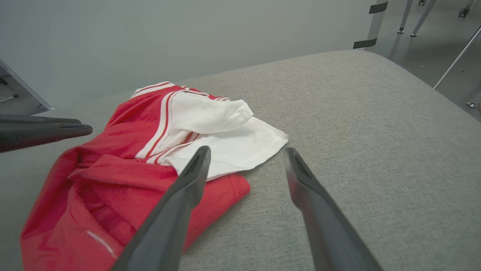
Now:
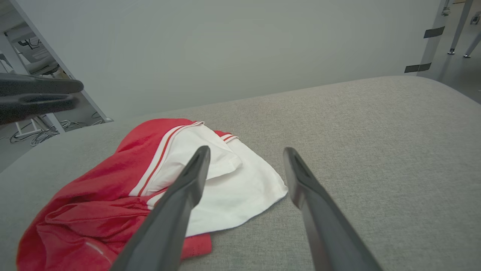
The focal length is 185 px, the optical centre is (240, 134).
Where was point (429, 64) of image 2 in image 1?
[375, 39]
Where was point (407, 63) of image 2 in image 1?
[355, 40]
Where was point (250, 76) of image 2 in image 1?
[206, 54]
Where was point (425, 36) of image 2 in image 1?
[370, 11]
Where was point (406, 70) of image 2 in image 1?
[354, 46]
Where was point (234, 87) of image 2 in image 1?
[190, 66]
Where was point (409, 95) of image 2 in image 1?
[349, 67]
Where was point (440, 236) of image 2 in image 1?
[362, 191]
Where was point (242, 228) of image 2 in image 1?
hidden
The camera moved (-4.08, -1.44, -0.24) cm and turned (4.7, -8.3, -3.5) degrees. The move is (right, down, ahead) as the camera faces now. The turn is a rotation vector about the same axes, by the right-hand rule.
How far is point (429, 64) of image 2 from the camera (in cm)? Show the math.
In image 1: (375, 39)
Lens distortion: too large to triangulate
Depth by eye ~ 49.1 cm
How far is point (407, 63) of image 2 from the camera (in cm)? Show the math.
In image 1: (355, 40)
Lens distortion: too large to triangulate
Depth by eye ~ 50.1 cm
